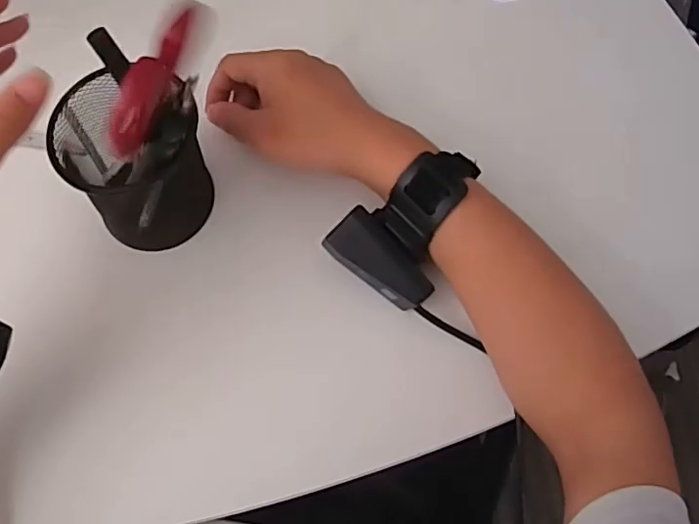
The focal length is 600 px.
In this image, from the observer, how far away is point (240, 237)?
0.40 metres

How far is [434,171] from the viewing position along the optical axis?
13.60 inches

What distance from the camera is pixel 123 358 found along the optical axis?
358 millimetres

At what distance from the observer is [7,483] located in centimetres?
32.0

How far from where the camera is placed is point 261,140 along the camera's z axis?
0.38 meters

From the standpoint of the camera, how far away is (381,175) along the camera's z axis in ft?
1.16

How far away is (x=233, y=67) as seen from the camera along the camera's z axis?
0.38m

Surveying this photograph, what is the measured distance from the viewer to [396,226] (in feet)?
1.20

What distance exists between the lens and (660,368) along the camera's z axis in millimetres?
1148
